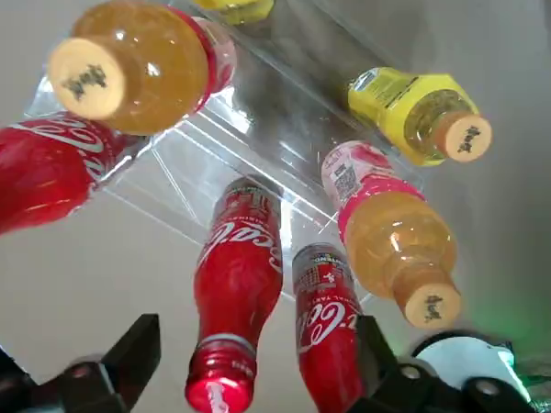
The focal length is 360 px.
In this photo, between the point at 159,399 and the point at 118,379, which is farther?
the point at 159,399

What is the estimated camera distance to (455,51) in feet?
1.304

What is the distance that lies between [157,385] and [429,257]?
1.916ft

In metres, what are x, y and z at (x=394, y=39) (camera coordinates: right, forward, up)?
(0.133, 0.393, 0.186)

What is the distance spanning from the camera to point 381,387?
0.301ft

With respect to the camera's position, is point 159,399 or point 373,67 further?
point 159,399

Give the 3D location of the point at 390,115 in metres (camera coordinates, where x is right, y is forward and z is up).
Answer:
(0.086, 0.265, 0.068)

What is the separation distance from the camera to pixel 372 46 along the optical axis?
1.299ft

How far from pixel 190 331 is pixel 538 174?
0.545 metres

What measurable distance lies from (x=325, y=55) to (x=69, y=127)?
29.9 centimetres

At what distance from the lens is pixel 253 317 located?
0.174 metres

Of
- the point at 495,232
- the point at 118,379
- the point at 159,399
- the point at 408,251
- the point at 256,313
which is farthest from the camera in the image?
the point at 159,399

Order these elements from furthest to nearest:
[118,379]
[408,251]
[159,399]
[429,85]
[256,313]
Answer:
[159,399] > [429,85] > [408,251] > [256,313] > [118,379]

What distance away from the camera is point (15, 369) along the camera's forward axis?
613mm

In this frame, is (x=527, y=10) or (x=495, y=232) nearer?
(x=527, y=10)

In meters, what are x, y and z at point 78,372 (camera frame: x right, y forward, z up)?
(-0.054, 0.097, -0.045)

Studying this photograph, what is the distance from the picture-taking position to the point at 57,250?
508mm

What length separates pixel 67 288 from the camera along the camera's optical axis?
535 mm

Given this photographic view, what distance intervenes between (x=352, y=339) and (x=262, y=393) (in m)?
0.471

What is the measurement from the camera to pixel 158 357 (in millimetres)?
139

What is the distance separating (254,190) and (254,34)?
21.5 cm

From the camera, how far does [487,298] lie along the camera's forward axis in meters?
0.537

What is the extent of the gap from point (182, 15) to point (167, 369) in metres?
0.570
